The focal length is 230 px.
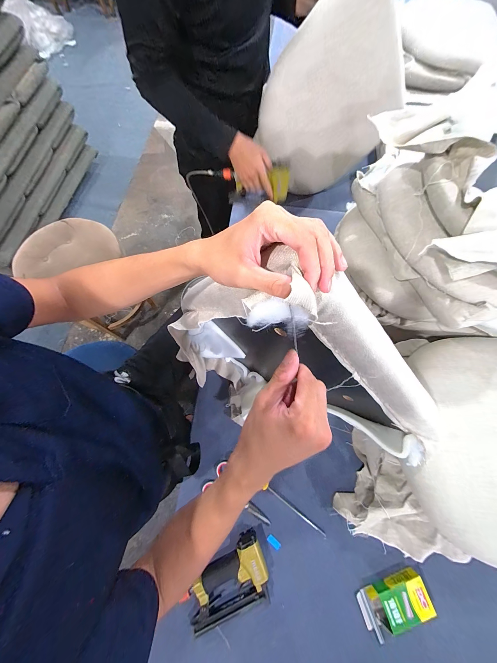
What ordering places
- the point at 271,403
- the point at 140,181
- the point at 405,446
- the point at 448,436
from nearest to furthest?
the point at 271,403 < the point at 405,446 < the point at 448,436 < the point at 140,181

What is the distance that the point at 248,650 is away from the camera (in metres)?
0.506

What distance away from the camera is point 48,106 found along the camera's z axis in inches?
60.45

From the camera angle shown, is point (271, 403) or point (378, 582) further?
point (378, 582)

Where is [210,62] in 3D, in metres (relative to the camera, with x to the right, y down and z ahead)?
(-0.098, -0.688, 0.596)

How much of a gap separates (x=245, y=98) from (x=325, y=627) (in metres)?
1.377

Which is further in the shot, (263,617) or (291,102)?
(291,102)

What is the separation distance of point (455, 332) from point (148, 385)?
82.8cm

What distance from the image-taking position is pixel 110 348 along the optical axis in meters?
0.894

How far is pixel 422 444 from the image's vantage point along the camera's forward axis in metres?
0.376

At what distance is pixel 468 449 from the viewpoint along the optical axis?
0.454 meters

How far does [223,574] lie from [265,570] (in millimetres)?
99

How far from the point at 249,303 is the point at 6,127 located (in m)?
2.083

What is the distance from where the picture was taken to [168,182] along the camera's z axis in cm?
201.4

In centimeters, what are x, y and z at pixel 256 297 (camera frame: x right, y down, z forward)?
(0.7, -3.3, 22.5)

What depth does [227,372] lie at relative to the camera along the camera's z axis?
64.6cm

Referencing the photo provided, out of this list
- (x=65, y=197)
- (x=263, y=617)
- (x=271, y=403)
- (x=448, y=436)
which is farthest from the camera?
(x=65, y=197)

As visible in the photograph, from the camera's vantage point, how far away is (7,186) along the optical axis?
135.1 cm

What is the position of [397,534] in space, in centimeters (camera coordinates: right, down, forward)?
(32.6, 44.4, 50.9)

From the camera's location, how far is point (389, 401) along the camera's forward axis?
1.208ft

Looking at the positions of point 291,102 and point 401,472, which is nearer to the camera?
point 401,472

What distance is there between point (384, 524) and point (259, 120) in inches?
44.11

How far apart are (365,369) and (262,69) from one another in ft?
2.909
